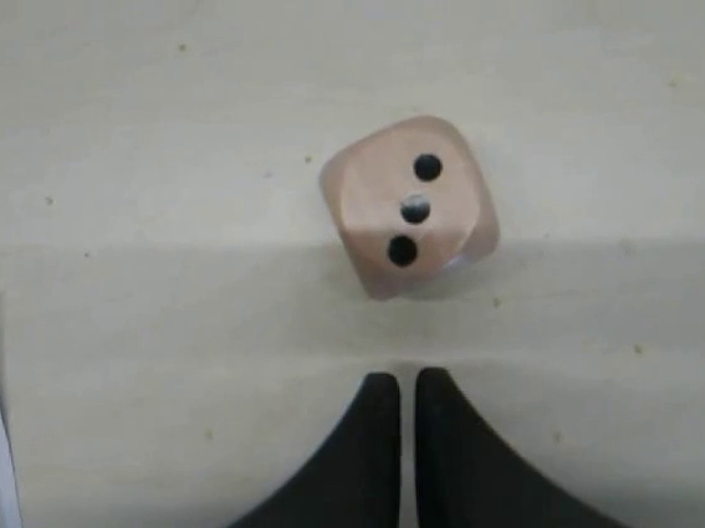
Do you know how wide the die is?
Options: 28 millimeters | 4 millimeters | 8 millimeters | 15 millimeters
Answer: 28 millimeters
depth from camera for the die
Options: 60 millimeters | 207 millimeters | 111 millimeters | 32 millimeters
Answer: 111 millimeters
